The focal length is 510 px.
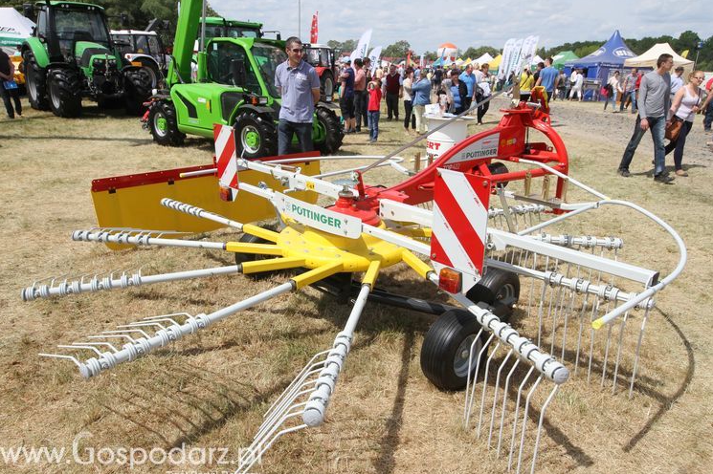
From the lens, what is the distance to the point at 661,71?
741cm

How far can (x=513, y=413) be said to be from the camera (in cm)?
279

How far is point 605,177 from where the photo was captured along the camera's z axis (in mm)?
8413

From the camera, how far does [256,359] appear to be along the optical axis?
10.3 feet

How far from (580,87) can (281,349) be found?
87.6ft

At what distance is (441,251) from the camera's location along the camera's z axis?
8.73ft

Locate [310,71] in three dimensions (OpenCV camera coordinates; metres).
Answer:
(-0.55, -2.01, 6.16)

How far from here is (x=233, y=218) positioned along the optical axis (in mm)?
5174

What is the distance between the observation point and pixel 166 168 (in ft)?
26.5

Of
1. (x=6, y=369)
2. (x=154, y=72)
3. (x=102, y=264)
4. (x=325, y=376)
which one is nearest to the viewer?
(x=325, y=376)

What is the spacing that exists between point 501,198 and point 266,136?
4649 millimetres

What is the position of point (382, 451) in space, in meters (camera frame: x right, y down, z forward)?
(0.12, 1.03, 2.45)

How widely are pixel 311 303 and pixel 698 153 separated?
10.6 metres

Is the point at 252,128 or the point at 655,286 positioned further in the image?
the point at 252,128

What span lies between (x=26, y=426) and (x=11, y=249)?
274 cm

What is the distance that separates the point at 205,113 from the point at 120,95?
18.6ft

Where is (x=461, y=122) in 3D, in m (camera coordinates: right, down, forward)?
(1.51, -1.64, 7.27)

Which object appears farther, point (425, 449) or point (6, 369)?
point (6, 369)

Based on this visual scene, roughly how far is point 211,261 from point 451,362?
2.58 meters

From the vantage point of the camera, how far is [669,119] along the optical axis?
8310 mm

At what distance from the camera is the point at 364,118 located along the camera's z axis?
13.9 meters

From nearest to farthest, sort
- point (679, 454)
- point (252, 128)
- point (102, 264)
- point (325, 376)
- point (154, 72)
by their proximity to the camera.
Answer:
point (325, 376)
point (679, 454)
point (102, 264)
point (252, 128)
point (154, 72)

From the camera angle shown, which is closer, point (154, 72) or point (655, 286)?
point (655, 286)
